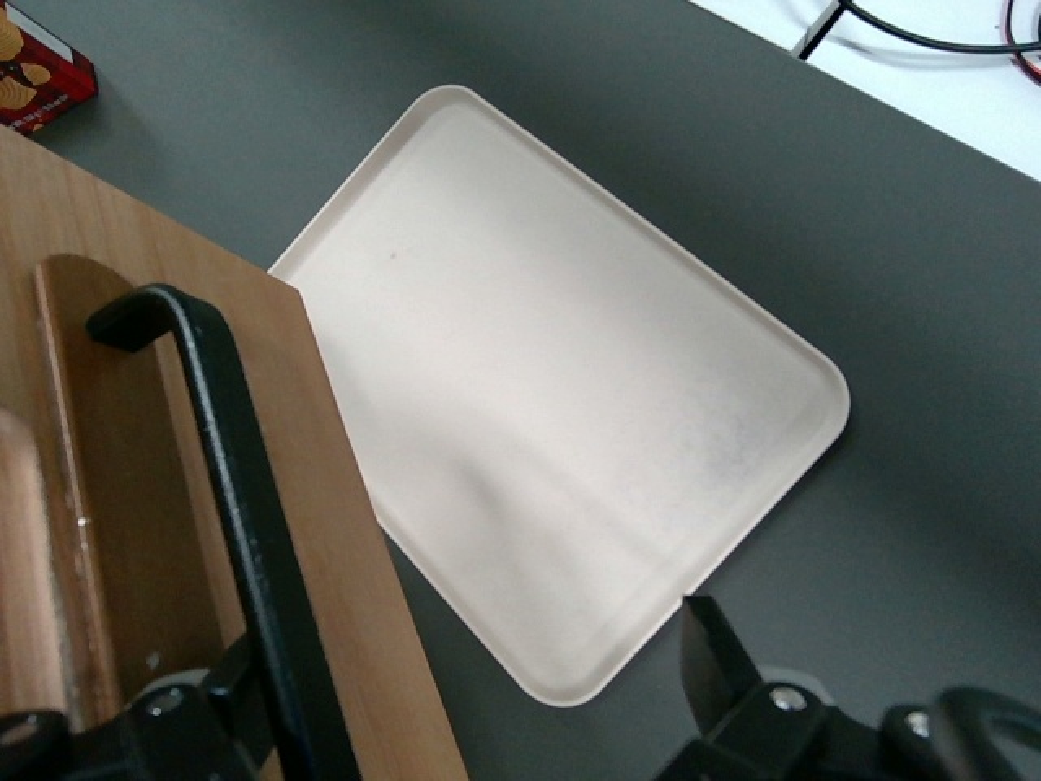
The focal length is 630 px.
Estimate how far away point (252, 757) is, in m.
0.109
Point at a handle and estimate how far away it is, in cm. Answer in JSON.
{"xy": [309, 728], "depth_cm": 11.2}
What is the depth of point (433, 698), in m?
0.206
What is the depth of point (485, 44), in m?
0.474
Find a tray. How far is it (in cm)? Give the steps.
Pixel: (576, 414)
Edge pixels: (329, 203), (718, 563)
Span in pixels = √((718 - 329)² + (563 - 203)²) = 530 px
Actual span ≈ 37.7 cm
Depth = focal length · actual span / span in pixels = 630 · 37.7 / 530 = 44.8 cm
